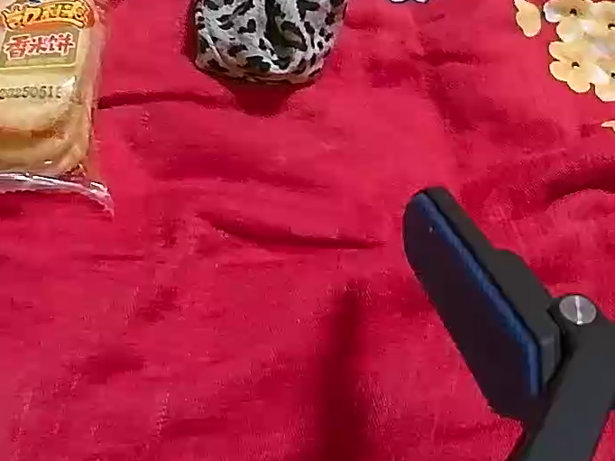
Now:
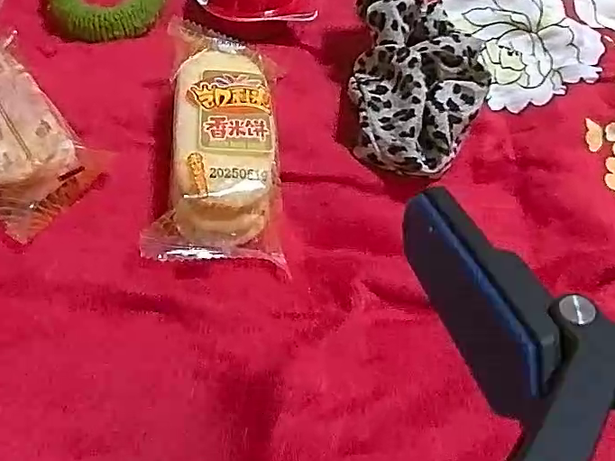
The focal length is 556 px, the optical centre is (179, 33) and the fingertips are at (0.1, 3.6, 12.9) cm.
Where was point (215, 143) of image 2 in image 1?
[12, 63]
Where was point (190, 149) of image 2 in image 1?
out of view
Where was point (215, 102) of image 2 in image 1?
[23, 21]
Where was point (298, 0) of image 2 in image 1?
out of view
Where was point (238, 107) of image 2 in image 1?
[46, 24]
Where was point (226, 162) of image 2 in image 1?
[19, 81]
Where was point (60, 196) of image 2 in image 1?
out of view
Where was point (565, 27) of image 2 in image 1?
out of view
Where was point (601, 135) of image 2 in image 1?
[538, 16]
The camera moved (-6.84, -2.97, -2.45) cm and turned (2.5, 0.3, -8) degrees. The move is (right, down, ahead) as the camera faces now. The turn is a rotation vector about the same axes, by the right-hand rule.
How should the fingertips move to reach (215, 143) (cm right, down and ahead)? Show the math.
Same point in image 1: (12, 63)
Lens distortion: small
Corrected for the turn = (12, 63) rotated by (-2.5, -0.3, 8) degrees = (4, 64)
Parallax in x = 4 - 215 = -211 px
Pixels from centre = 4 - 179 = -175 px
Depth = (focal length × move right - pixels from centre × move ahead) / parallax = (556 × (-6.84) - (-175) × (-2.45)) / (-211) = (-3803.04 - 428.75) / (-211) = -4231.79 / (-211) = 20.1 cm
Right of the camera = (x - centre x) × depth / focal length = (215 - 179) × 20.1 / 556 = 1.3 cm
Down from the camera = (y - centre y) × depth / focal length = (143 - 33) × 20.1 / 556 = 4.0 cm
Offset = (right, down, depth) - fingertips = (1.3, 4.0, 20.1) - (0.1, 3.6, 12.9) = (1.2, 0.4, 7.2) cm
Between the fingers? no
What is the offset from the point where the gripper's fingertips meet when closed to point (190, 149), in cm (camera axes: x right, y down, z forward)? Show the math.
Same point in image 1: out of view, so can't triangulate
Depth by eye ≈ 19.4 cm
Right of the camera = (x - centre x) × depth / focal length = (190 - 179) × 19.4 / 556 = 0.4 cm
Down from the camera = (y - centre y) × depth / focal length = (149 - 33) × 19.4 / 556 = 4.0 cm
Offset = (right, down, depth) - fingertips = (0.4, 4.0, 19.4) - (0.1, 3.6, 12.9) = (0.3, 0.4, 6.5) cm
Between the fingers? no
